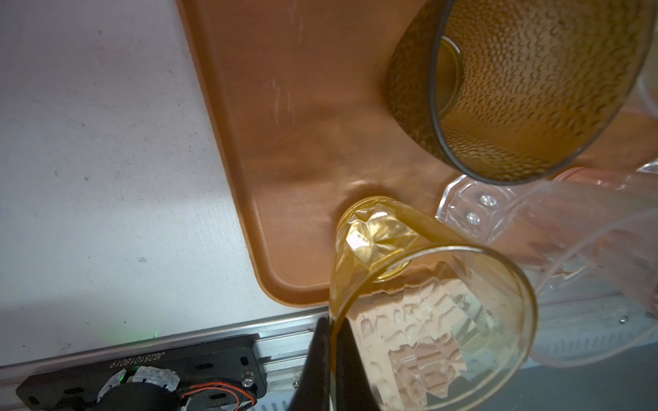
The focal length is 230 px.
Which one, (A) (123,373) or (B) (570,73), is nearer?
(B) (570,73)

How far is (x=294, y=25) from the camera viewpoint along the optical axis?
0.13 meters

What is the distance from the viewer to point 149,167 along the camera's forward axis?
0.488 feet

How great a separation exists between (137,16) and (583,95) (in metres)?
0.21

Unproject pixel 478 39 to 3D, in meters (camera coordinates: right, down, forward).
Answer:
(0.081, -0.083, 0.126)

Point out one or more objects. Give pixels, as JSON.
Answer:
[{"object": "corner glass", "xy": [377, 242]}]

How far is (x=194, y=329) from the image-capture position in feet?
0.66

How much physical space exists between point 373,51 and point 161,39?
4.64 inches

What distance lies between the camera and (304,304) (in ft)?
0.61

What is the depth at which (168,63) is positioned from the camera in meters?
0.13

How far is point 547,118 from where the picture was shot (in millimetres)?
97

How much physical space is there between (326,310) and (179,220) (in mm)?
137

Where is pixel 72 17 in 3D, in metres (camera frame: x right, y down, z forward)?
(-0.134, -0.089, 0.119)

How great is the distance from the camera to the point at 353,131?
0.15 m

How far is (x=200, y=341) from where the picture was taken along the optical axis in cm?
20.6

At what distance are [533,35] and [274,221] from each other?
0.549 feet

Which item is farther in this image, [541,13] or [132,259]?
[132,259]

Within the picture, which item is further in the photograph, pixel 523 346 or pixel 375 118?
pixel 375 118
